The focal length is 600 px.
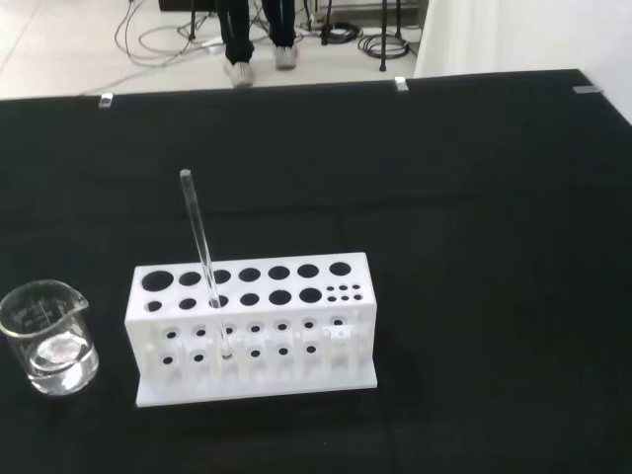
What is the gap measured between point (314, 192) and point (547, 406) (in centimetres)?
40.1

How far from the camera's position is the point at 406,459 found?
537 mm

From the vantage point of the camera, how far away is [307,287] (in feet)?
1.876

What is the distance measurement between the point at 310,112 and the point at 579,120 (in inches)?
16.76

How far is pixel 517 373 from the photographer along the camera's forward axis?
0.605 meters

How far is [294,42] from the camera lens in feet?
8.360

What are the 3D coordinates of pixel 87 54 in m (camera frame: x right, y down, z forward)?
(-1.027, -0.815, 2.704)

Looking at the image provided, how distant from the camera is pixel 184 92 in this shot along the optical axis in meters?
1.030

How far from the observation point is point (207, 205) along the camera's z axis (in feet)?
2.630

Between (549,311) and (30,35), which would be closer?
(549,311)

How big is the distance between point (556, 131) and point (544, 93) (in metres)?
0.121

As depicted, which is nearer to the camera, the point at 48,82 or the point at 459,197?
the point at 459,197

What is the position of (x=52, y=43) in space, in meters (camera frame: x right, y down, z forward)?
(-1.217, -0.891, 2.789)

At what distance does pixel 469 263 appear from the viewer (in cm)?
72.2

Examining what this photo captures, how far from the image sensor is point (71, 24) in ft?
9.669

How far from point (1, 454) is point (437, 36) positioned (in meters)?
1.609

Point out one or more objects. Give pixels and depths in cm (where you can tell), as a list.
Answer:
- glass rod (204, 268)
- clear beaker (52, 339)
- white test tube rack (255, 331): 55.9 cm

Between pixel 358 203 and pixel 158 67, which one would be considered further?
pixel 158 67
